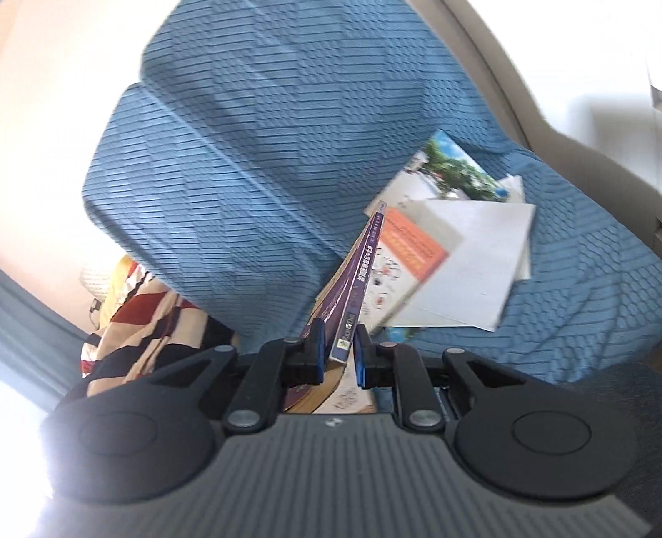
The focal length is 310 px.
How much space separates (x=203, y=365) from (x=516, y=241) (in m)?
0.322

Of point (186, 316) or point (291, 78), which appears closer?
point (291, 78)

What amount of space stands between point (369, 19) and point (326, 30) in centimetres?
5.9

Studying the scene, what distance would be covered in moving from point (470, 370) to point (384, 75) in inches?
15.85

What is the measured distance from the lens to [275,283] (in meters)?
0.597

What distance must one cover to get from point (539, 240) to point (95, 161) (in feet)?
2.367

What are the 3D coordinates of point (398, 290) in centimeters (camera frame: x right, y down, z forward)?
(8.6, 2.8, 38.5)

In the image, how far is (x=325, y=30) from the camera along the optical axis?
31.5cm

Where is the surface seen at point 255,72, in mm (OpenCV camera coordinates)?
(-105, -267, 351)

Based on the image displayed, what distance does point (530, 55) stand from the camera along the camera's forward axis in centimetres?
27.4

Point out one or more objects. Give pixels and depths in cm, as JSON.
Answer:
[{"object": "photo brochure", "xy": [450, 168], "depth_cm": 41.6}, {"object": "quilted blue cover", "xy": [246, 163], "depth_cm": 42.2}]

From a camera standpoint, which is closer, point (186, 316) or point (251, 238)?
point (251, 238)

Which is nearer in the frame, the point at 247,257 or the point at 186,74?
the point at 186,74

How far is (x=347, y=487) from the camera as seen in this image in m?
0.039

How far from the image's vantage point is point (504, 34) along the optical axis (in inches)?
11.13

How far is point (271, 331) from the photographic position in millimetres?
595

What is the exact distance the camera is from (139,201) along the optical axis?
1.632 feet

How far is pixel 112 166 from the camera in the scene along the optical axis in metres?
0.448
